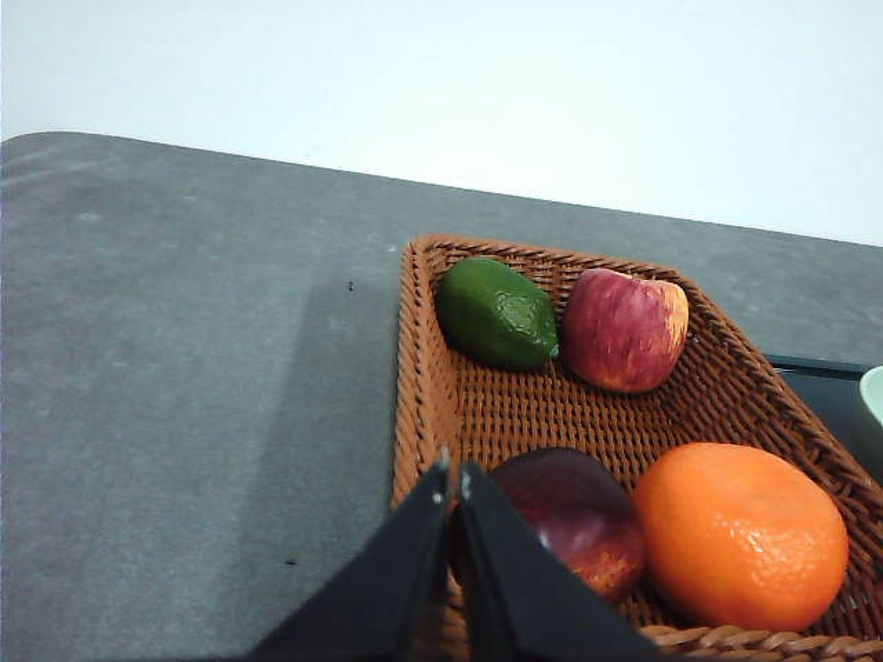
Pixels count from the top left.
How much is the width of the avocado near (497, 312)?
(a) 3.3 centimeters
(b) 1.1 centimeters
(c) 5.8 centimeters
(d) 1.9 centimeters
c

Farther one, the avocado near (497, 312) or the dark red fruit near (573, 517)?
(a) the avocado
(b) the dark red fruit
a

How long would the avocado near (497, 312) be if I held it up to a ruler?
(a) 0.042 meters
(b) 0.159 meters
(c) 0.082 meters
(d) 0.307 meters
c

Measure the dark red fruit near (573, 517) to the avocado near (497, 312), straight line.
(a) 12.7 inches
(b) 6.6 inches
b

